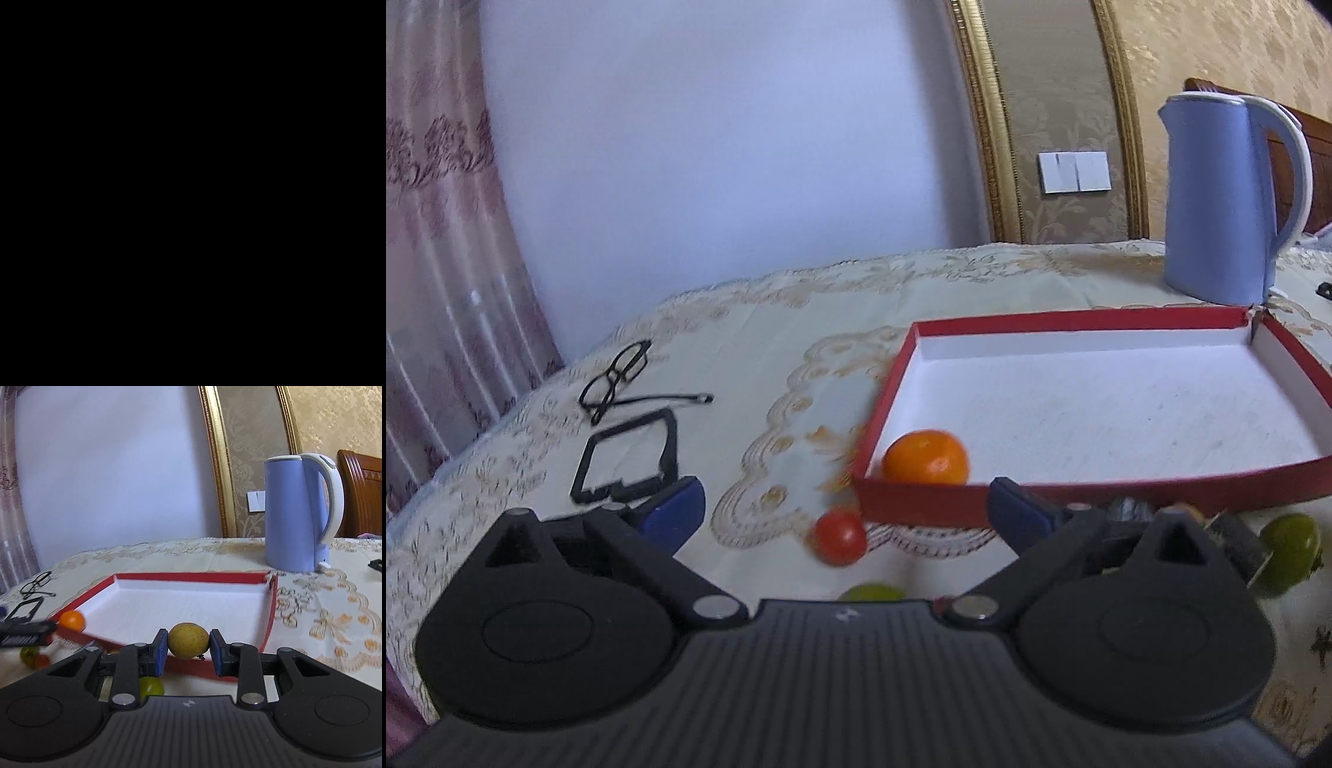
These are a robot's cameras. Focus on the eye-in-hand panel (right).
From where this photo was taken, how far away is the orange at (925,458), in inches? 8.4 inches
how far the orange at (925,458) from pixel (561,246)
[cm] 121.2 centimeters
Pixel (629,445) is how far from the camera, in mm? 347 millimeters
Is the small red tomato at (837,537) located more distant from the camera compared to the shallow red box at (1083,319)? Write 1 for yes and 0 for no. 0
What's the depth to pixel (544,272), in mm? 1032 millimeters
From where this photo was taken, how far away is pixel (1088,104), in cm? 73.8 centimeters
